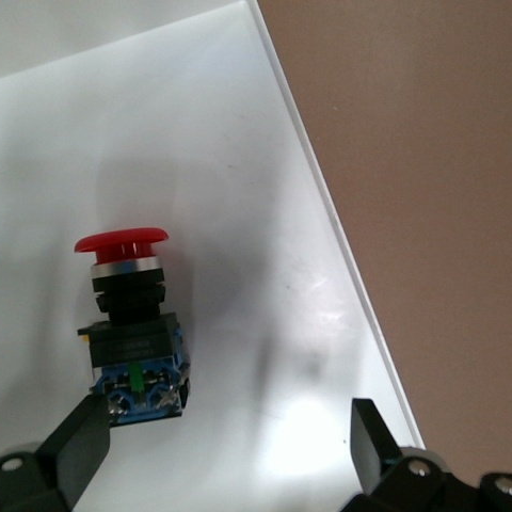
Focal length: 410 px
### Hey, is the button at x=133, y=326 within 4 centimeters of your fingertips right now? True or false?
false

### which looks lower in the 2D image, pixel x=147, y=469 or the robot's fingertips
pixel x=147, y=469

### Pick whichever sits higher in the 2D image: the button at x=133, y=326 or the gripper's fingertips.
the button at x=133, y=326

